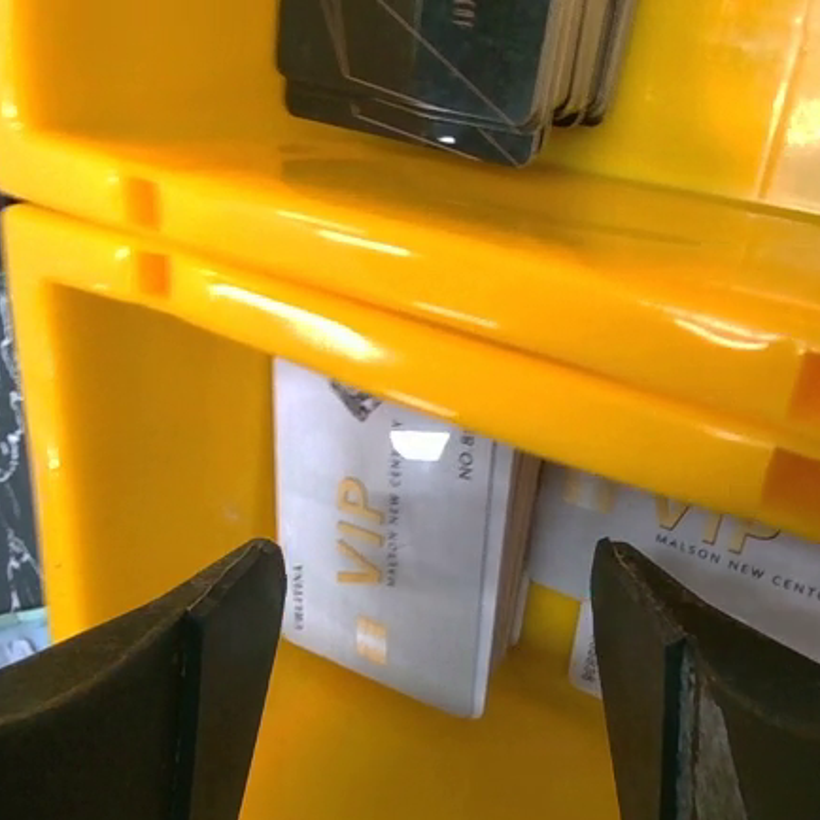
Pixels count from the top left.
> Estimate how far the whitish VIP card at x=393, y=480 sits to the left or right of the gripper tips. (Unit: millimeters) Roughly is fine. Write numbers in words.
left: nine millimetres
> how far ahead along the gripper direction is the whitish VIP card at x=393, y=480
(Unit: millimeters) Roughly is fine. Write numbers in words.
twenty-four millimetres
